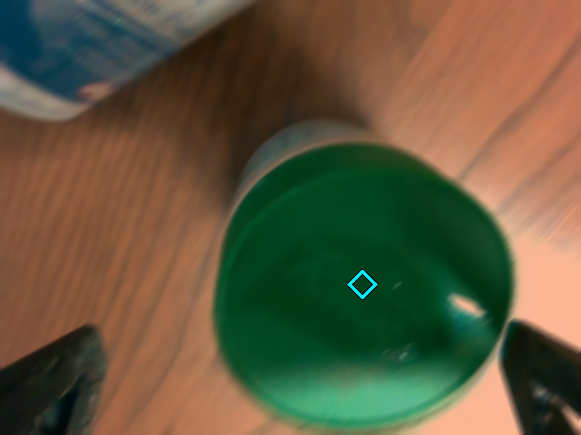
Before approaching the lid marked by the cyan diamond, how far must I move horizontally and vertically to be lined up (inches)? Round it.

right 1 / up 1

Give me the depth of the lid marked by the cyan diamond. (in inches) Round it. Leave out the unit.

3

